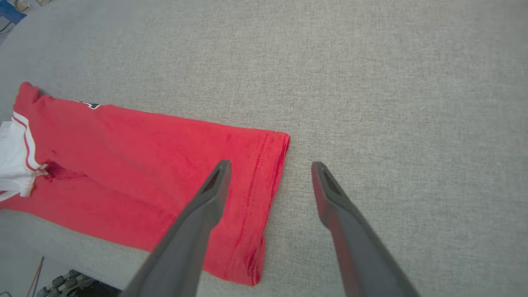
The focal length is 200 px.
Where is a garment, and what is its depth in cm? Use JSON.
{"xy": [130, 160], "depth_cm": 20.0}
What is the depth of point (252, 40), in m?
0.220
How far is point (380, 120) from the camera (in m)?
0.168
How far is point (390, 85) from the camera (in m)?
0.174
